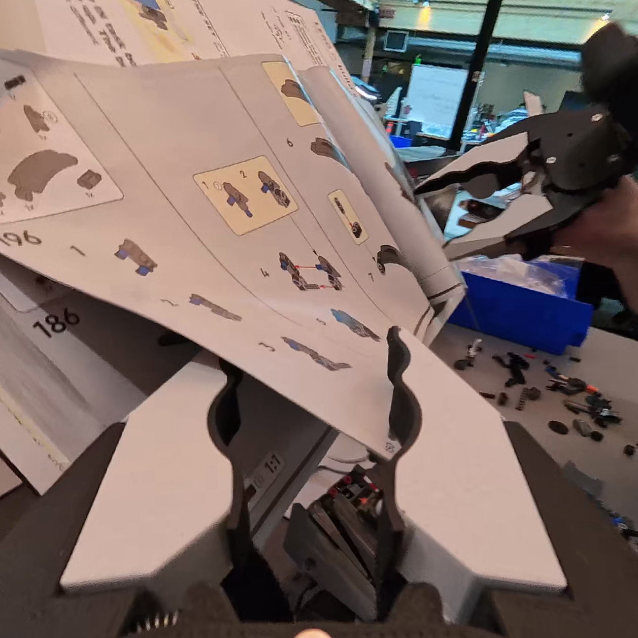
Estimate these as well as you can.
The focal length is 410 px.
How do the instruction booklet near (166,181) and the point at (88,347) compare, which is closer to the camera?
the point at (88,347)
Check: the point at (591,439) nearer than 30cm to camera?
nope
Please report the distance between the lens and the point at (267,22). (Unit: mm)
around 357mm
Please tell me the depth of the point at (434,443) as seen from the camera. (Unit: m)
around 0.083m
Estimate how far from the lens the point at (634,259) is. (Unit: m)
around 0.379m
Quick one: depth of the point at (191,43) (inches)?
around 10.3in
